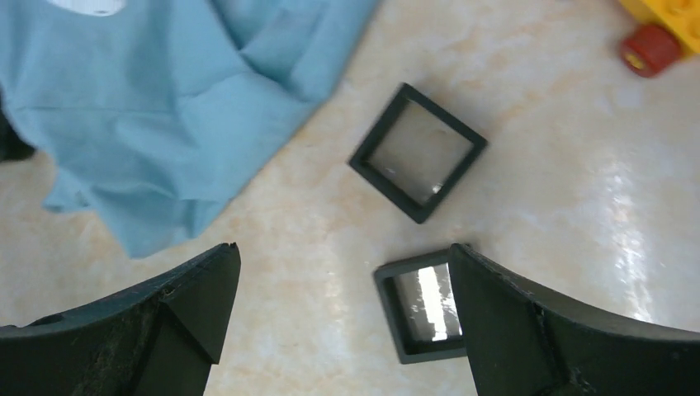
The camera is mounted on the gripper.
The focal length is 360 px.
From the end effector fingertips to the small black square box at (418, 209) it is 106 mm.
